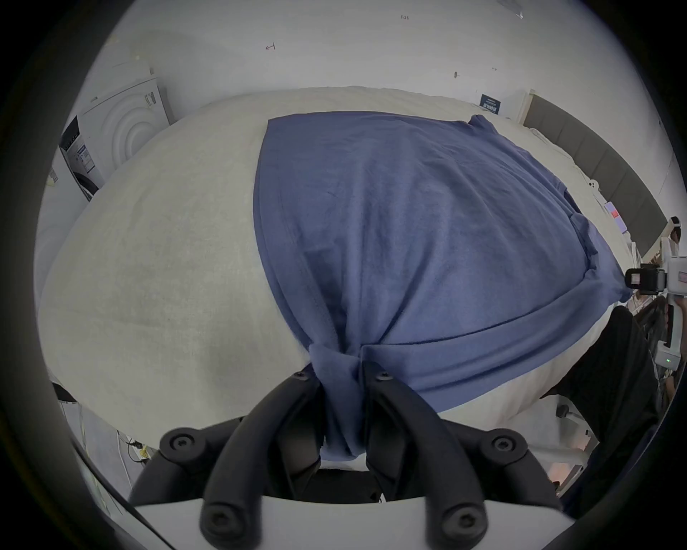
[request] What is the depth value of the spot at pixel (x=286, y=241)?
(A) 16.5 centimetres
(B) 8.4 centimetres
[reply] A
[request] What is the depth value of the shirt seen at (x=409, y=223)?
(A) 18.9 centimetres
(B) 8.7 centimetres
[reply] A
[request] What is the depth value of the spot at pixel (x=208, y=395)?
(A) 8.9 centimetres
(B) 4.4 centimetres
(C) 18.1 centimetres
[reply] A
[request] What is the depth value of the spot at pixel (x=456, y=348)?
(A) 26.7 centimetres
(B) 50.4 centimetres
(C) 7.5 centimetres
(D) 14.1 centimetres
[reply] D
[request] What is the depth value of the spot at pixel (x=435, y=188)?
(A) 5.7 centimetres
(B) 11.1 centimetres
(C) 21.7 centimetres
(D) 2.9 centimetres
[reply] C
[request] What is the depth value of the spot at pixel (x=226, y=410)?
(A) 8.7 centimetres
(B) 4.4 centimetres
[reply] A
